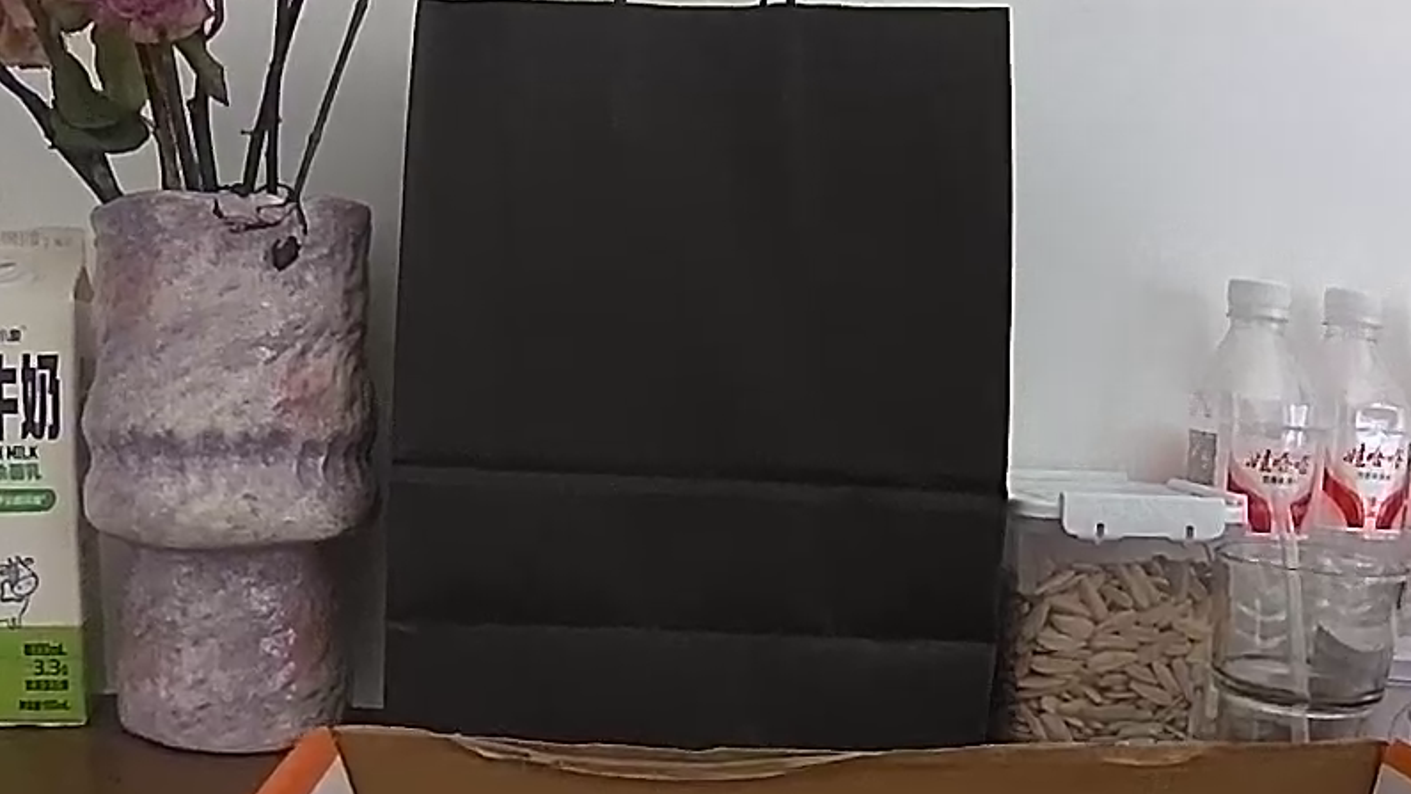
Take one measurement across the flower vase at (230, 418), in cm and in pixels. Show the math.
Physical size ≈ 24.0 cm
Edge pixels: (223, 752), (235, 198)
Size in pixels = sqrt((235 - 223)^2 + (752 - 198)^2) = 554 px
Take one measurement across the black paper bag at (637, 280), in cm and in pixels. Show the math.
Physical size ≈ 25.1 cm
Edge pixels: (400, 275), (1008, 288)
Size in pixels = sqrt((1008 - 400)^2 + (288 - 275)^2) = 608 px
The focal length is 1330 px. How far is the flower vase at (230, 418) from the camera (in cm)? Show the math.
Depth = focal length * physical size / size in pixels = 1330 * 24.0 / 554 = 57.6 cm
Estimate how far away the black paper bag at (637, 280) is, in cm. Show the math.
Depth = focal length * physical size / size in pixels = 1330 * 25.1 / 608 = 54.9 cm
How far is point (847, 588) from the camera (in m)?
0.54
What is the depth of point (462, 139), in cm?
53.4
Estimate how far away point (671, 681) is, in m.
0.54
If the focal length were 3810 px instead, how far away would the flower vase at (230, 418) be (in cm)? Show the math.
Depth = focal length * physical size / size in pixels = 3810 * 24.0 / 554 = 165.1 cm
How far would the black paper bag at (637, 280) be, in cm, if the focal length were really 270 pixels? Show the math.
Depth = focal length * physical size / size in pixels = 270 * 25.1 / 608 = 11.1 cm
